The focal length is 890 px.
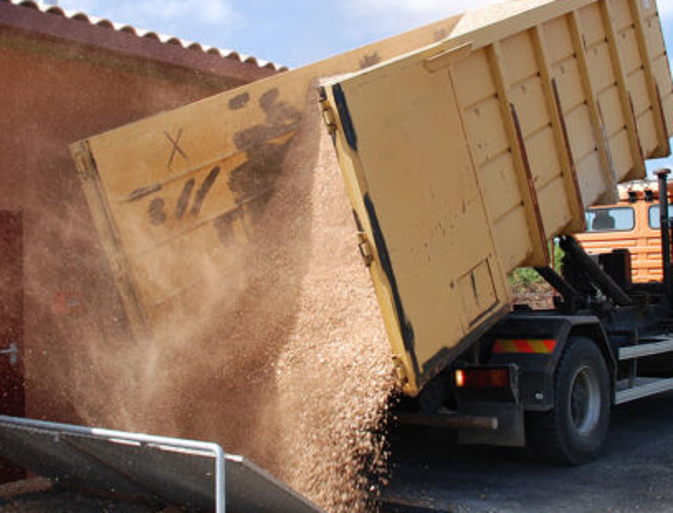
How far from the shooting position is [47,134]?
6.78 metres

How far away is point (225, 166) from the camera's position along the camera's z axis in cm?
604

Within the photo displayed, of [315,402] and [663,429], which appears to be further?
[663,429]

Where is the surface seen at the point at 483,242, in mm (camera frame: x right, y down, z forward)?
(924, -89, 5585)

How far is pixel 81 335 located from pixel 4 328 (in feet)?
1.85

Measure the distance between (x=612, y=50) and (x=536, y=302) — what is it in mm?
2486

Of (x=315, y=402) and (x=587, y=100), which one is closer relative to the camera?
(x=315, y=402)

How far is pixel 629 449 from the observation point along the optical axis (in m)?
7.52

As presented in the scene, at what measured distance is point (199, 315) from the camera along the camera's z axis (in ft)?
19.3

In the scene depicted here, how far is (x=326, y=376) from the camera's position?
5222mm

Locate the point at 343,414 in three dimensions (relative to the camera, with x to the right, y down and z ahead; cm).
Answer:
(4, 89, 510)

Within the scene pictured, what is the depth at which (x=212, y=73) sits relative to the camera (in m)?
7.82

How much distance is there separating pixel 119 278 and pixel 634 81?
180 inches

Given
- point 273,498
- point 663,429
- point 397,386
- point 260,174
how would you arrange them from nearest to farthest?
point 273,498
point 397,386
point 260,174
point 663,429

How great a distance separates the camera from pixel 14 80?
6.55m

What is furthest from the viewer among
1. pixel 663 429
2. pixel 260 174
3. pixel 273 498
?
pixel 663 429

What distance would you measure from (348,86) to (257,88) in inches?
57.5

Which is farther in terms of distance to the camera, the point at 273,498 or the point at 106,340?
the point at 106,340

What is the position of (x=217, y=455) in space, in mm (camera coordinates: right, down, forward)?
(-508, 848, 3837)

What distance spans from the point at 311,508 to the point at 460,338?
64.9 inches

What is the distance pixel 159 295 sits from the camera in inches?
230

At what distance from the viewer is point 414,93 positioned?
520cm

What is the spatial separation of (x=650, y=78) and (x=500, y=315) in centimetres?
310
